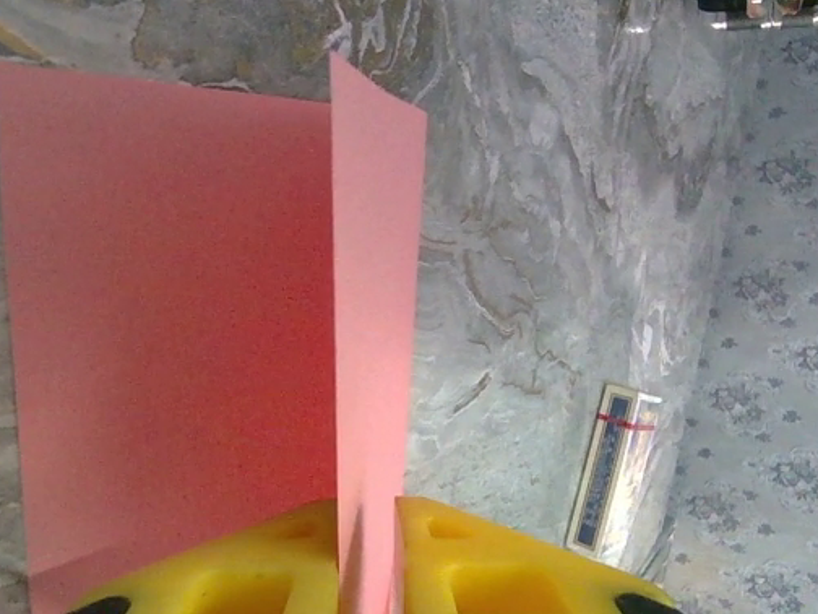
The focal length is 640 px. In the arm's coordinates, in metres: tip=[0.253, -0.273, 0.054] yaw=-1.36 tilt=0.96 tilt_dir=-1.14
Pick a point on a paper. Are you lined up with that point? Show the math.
Paper: at (187, 228)
Where the gripper would land if lowered straight down: (215, 463)
Error right in the picture ≈ 0.000 m
Error up in the picture ≈ 0.041 m
Picture right, in the arm's axes = (cos(yaw), sin(yaw)) = (cos(-1.36), sin(-1.36)) = (0.209, -0.978)
Picture up, in the arm's axes = (-sin(yaw), cos(yaw)) = (0.978, 0.209)
Move = error right × picture right + error up × picture up = 0.000 × (0.209, -0.978) + 0.041 × (0.978, 0.209) = (0.040, 0.009) m
New position = tip + move = (0.253, -0.273) + (0.040, 0.009) = (0.293, -0.264) m
Length of the move = √(0.040² + 0.009²) = 0.041 m
Lined up (within 0.02 m)? 0.041 ≥ 0.02, so no
